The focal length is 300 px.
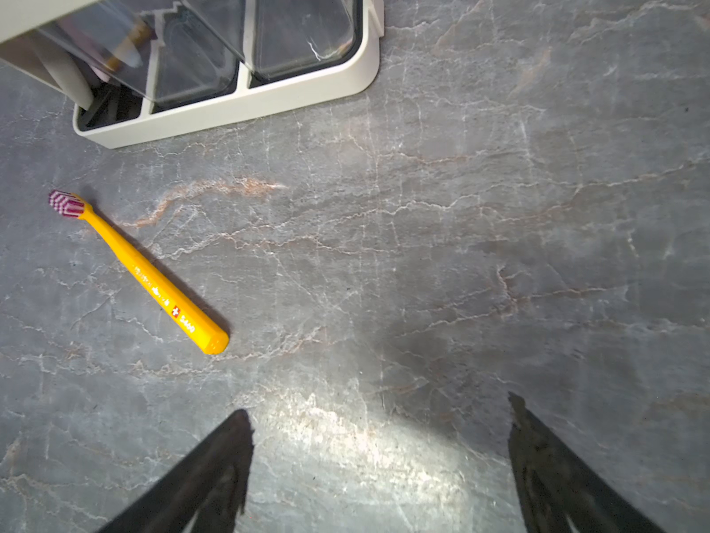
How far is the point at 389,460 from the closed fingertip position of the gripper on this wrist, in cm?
6.0

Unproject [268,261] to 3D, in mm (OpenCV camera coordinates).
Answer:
(-50, -3, 180)

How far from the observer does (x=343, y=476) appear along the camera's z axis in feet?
0.49

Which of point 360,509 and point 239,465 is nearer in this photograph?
point 239,465

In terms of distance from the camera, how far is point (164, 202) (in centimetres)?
21.7

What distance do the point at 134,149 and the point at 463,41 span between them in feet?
0.79

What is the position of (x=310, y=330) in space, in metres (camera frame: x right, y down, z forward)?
(-0.023, 0.032, 0.165)

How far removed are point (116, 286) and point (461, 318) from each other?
9.19 inches

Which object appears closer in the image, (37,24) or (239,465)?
(239,465)

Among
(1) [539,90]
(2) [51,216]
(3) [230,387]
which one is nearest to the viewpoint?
(1) [539,90]

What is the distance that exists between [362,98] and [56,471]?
1.002 feet

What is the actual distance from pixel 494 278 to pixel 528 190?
41mm

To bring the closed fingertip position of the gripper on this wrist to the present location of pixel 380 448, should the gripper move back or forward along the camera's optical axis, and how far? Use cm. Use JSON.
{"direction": "forward", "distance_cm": 4.8}

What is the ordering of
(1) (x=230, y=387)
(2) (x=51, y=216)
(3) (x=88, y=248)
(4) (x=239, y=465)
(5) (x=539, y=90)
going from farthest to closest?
(2) (x=51, y=216) → (3) (x=88, y=248) → (1) (x=230, y=387) → (5) (x=539, y=90) → (4) (x=239, y=465)

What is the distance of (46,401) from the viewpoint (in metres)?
0.23

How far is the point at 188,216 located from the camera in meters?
0.21

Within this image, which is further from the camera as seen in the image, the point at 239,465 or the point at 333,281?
the point at 333,281

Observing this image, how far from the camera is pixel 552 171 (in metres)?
0.13

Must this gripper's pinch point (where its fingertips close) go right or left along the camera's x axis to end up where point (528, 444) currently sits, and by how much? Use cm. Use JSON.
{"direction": "right", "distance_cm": 5.1}

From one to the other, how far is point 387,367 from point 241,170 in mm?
144

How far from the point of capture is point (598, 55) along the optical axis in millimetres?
128

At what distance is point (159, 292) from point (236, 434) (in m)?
0.14

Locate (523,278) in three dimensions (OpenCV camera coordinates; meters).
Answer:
(0.076, 0.005, 0.129)

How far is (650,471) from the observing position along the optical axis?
106mm

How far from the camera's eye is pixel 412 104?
0.519 feet

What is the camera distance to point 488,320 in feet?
0.44

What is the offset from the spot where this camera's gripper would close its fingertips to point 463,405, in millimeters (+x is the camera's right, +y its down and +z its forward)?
(41, 10, 37)
